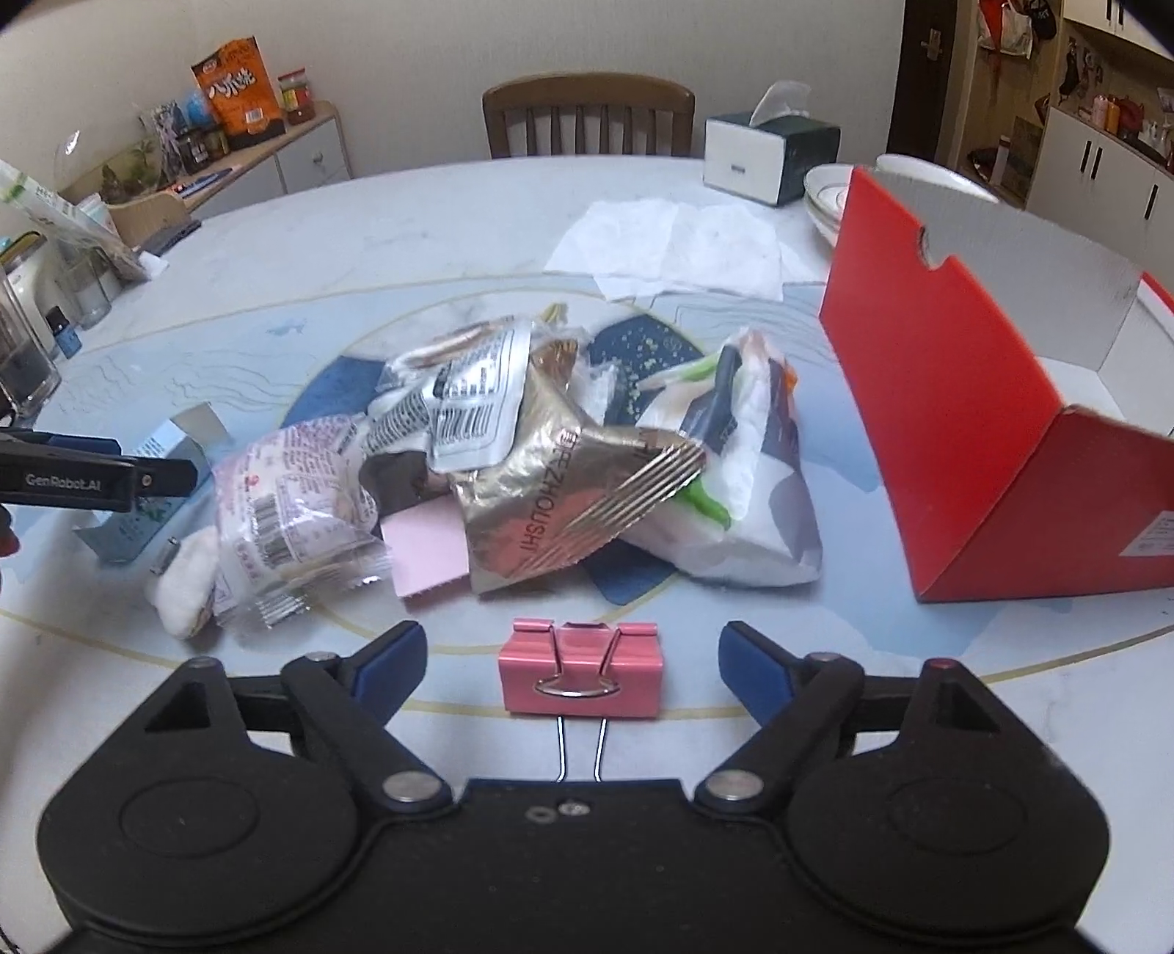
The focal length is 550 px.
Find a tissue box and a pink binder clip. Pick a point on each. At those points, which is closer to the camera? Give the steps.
Tissue box: pixel (760, 164), depth ≈ 40.8 cm
Pink binder clip: pixel (593, 671), depth ≈ 15.7 cm
Comparison: 15.7 < 40.8
Answer: pink binder clip
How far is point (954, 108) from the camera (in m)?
1.743
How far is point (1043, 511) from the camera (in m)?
0.136
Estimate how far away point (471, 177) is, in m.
0.507
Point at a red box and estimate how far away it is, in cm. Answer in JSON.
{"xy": [1009, 372], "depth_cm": 12.9}
